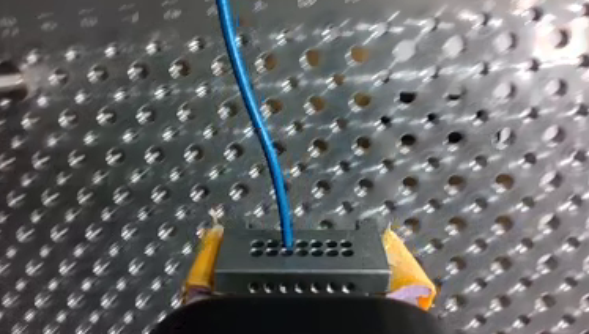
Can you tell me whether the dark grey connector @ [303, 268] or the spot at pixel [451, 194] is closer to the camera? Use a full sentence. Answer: Between the dark grey connector @ [303, 268] and the spot at pixel [451, 194], the one that comes first in depth is the dark grey connector @ [303, 268].
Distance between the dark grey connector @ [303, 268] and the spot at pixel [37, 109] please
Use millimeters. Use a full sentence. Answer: As the crow flies, the dark grey connector @ [303, 268] to the spot at pixel [37, 109] is 184 millimetres.
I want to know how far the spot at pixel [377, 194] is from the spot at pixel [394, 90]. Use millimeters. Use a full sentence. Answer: From the spot at pixel [377, 194] to the spot at pixel [394, 90] it is 48 millimetres.
